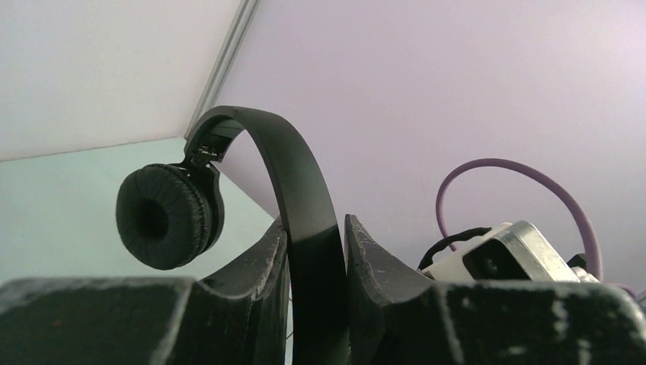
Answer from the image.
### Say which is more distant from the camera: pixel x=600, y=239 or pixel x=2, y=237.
Pixel x=600, y=239

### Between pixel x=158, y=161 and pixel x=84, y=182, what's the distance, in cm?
18.0 centimeters

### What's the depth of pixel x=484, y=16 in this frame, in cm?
60.7 centimeters

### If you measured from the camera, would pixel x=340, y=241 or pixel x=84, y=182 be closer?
Pixel x=340, y=241

